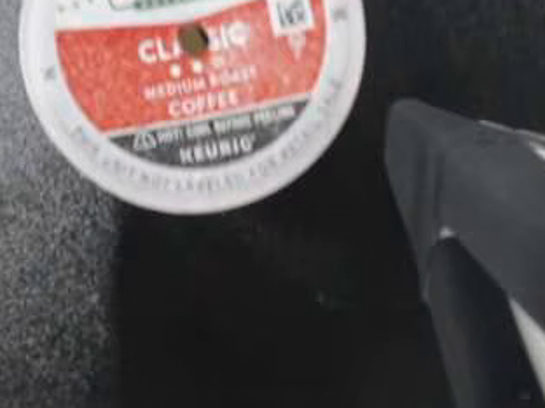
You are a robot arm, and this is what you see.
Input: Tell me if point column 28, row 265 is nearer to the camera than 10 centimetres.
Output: No
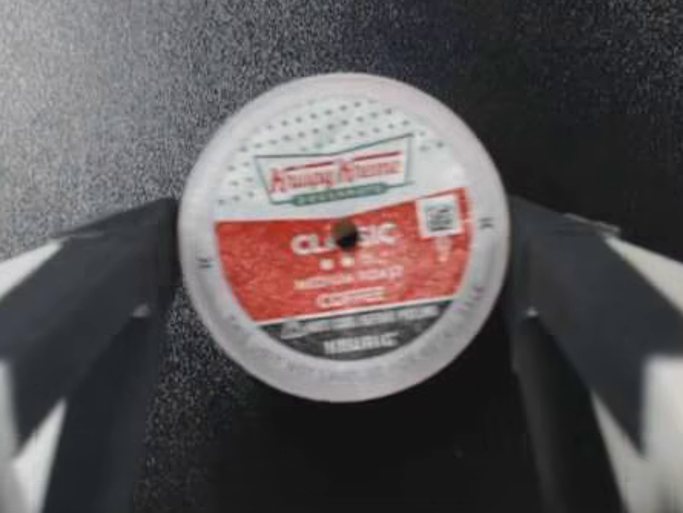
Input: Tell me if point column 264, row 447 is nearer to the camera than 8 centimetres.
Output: No
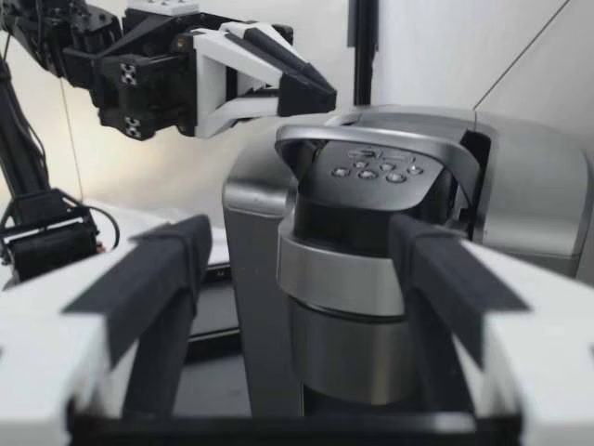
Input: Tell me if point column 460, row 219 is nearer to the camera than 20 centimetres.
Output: No
